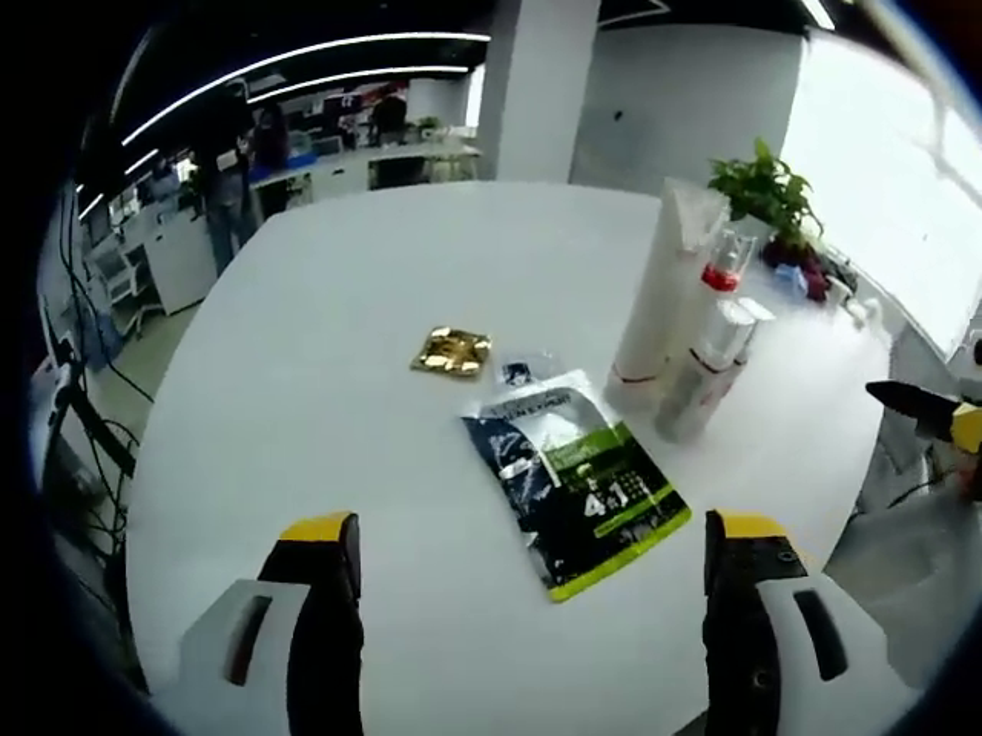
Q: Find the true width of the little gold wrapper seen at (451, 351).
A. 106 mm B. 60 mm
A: B.
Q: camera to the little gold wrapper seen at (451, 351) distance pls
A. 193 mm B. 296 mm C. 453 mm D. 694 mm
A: B.
